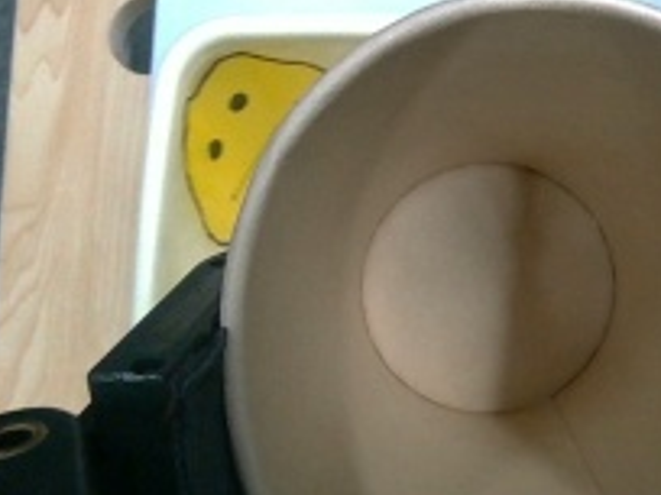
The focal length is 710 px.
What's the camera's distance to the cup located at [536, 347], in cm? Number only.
14.6

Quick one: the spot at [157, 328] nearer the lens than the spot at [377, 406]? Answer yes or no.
yes

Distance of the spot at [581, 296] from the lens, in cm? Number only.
14.1

